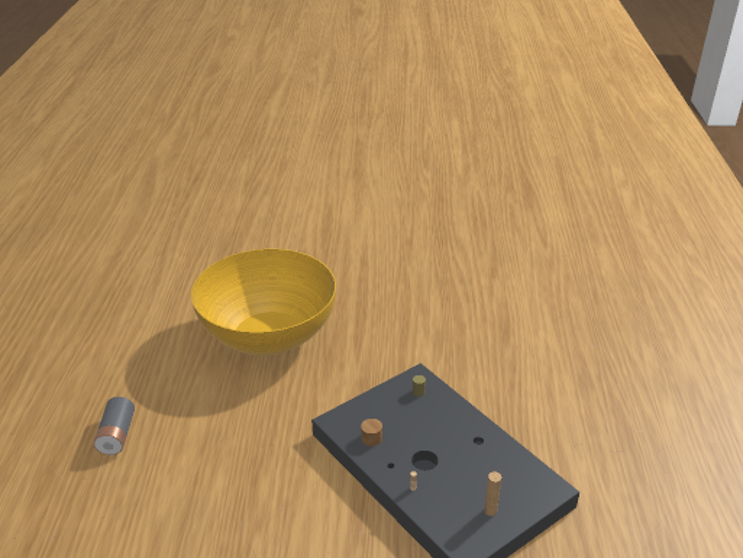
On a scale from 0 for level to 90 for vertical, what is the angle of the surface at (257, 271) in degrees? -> 65
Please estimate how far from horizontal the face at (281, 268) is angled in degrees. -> 68
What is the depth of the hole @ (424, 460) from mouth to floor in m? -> 0.012
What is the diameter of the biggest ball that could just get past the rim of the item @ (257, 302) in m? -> 0.143
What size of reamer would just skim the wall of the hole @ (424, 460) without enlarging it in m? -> 0.024
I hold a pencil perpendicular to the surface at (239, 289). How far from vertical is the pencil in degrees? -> 54
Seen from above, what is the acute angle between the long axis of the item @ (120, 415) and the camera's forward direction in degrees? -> 1
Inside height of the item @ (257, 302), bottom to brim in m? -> 0.059
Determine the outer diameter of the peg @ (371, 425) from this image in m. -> 0.019
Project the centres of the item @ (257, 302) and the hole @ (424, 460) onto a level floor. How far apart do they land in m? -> 0.250
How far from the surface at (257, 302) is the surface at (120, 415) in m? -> 0.210
